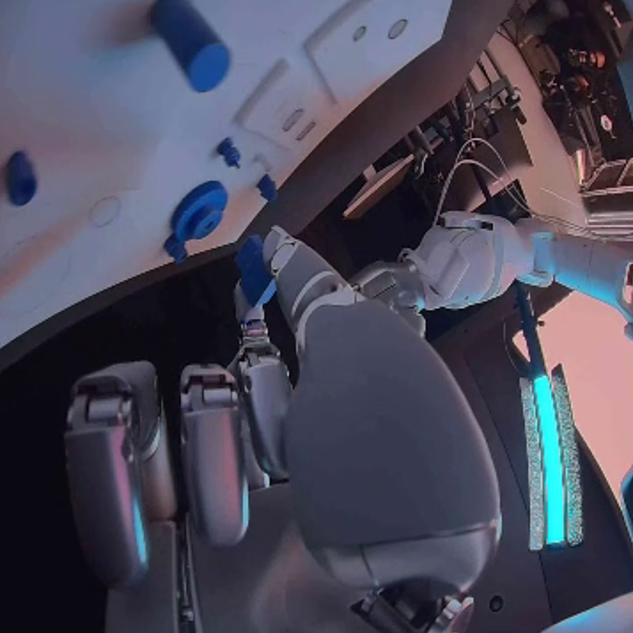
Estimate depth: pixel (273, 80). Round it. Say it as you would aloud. Five inches.
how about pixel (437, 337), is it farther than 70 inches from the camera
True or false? True.
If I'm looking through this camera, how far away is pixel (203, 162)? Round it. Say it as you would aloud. Seven inches.
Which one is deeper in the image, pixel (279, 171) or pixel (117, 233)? Pixel (279, 171).
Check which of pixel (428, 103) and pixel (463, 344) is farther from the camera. Pixel (463, 344).
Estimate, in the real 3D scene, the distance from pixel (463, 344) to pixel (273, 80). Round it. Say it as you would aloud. One hundred eleven inches.
